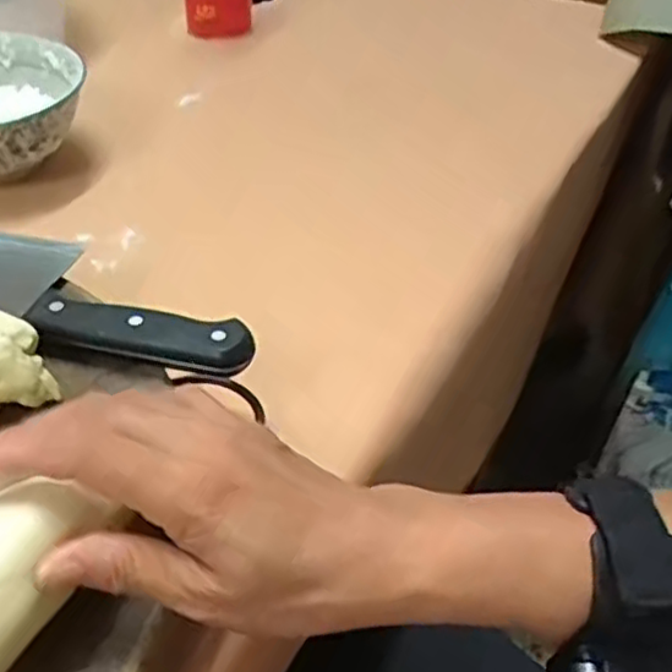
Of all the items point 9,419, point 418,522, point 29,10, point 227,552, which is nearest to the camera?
point 227,552

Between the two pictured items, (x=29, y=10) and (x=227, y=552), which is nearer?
(x=227, y=552)

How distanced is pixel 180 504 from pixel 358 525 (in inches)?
2.40

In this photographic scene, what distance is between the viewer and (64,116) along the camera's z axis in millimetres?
528

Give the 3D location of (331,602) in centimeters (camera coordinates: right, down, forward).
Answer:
(-0.2, 8.7, 25.5)

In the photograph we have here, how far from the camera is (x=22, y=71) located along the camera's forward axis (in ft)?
1.96

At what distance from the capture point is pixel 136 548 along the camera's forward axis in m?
0.25

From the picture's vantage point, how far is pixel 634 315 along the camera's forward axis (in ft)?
3.49

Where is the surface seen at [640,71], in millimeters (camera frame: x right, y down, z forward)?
(283, -246, 789)

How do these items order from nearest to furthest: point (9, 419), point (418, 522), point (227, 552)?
point (227, 552), point (418, 522), point (9, 419)

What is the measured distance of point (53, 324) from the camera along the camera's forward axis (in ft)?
1.20

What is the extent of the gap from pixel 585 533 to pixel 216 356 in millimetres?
171

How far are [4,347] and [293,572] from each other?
16.6 cm

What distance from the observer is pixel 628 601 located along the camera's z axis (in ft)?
0.84

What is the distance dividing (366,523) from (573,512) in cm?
7.5

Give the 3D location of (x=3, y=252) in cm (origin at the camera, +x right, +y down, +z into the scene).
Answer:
(-18.1, -4.5, 41.9)

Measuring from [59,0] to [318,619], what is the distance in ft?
2.19

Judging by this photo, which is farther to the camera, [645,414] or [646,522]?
[645,414]

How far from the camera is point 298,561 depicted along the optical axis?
0.820 feet

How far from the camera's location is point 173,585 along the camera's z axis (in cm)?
24.7

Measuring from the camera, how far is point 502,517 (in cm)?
27.9

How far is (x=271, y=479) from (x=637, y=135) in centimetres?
75.4

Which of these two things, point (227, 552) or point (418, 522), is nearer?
point (227, 552)
